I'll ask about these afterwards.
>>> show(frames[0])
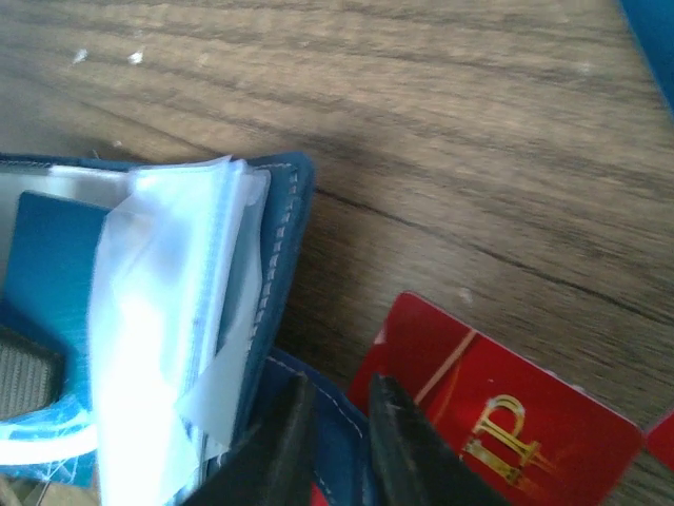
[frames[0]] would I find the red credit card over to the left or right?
Right.

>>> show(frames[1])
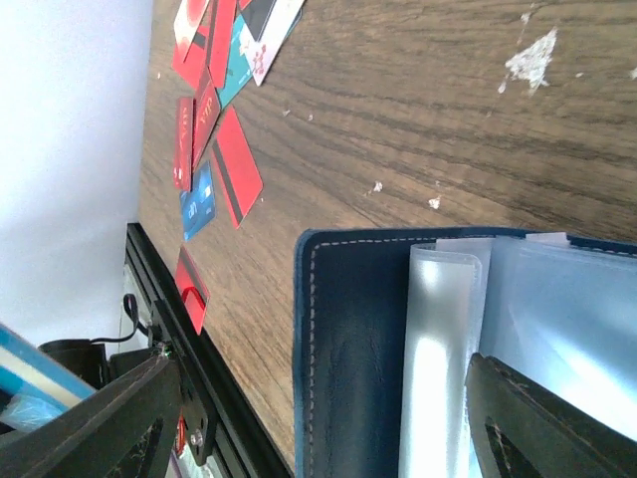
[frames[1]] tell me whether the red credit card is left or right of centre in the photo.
Left.

